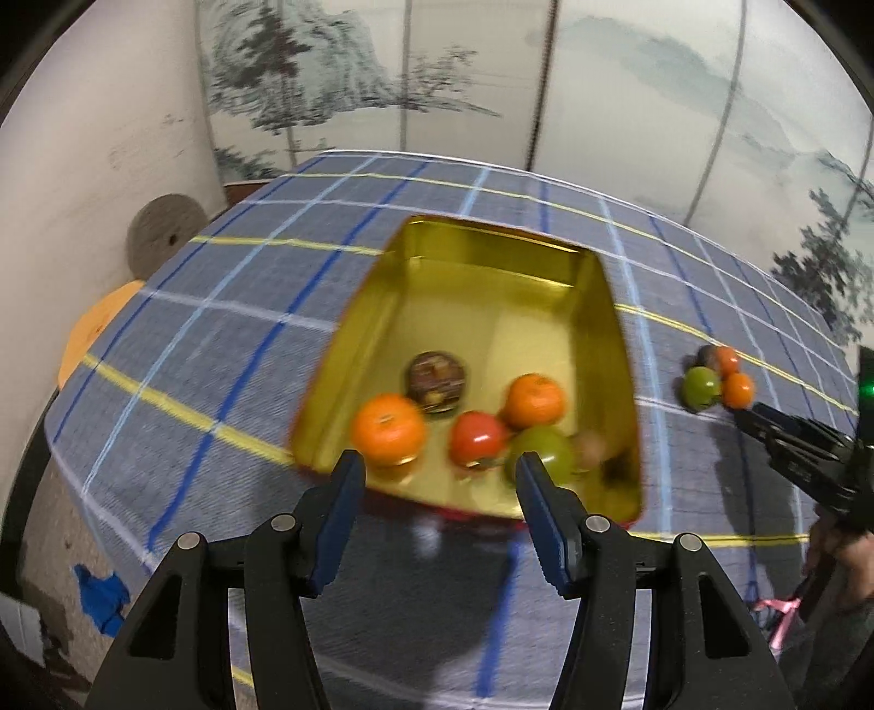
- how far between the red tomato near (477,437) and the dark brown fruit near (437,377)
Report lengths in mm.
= 45
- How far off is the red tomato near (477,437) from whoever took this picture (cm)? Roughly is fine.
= 18
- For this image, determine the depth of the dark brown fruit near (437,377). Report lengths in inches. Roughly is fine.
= 8
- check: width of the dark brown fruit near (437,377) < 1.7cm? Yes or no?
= No.
